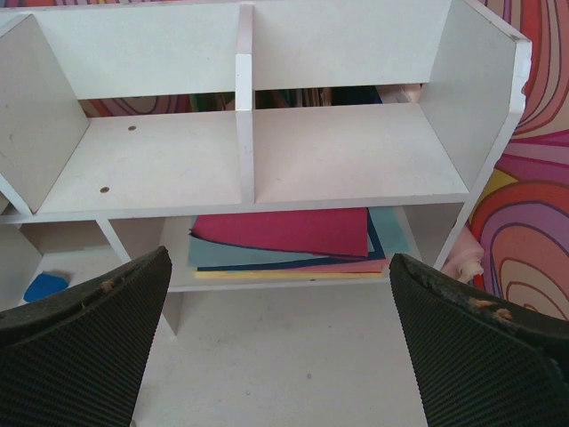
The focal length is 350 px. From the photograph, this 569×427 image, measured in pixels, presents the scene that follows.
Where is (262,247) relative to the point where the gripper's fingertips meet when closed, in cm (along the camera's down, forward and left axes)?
(1.7, 25.7, 2.2)

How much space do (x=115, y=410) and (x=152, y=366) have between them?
39.1cm

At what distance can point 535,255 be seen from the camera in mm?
405

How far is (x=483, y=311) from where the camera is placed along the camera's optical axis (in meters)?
0.084

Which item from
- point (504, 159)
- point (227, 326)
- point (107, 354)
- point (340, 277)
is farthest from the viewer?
point (227, 326)

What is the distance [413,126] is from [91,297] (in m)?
0.346

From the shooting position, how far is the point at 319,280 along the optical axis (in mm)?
389

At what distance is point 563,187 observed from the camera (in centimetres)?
35.3

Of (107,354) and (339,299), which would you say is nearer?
(107,354)

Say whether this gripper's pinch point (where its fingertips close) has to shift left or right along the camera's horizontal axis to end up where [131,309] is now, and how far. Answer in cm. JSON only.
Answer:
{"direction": "left", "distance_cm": 4.7}

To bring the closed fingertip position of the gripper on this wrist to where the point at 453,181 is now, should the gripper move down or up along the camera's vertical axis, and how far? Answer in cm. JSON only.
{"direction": "up", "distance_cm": 4.8}

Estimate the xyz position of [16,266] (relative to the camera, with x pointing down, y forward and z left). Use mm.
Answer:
(73, 518, 396)

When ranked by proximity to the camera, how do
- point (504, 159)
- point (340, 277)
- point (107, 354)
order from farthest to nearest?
point (504, 159)
point (340, 277)
point (107, 354)

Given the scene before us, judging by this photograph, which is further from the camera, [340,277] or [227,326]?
[227,326]

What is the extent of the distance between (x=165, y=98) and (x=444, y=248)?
54.0 cm

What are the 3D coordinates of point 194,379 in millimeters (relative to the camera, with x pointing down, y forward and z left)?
(203, 439, 112)

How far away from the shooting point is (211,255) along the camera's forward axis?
0.398 m

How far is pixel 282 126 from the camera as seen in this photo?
36.7 cm

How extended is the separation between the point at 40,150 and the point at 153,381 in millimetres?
299

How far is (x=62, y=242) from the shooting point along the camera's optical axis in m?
0.577

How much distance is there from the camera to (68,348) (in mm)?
81

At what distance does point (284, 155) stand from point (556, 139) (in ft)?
0.901

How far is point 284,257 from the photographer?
39.9 cm

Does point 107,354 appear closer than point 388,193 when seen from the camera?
Yes

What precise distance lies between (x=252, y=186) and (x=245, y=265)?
0.456ft

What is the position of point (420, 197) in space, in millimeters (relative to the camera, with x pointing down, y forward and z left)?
(-17, 299, -117)

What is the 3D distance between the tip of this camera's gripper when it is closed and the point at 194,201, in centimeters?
16.8
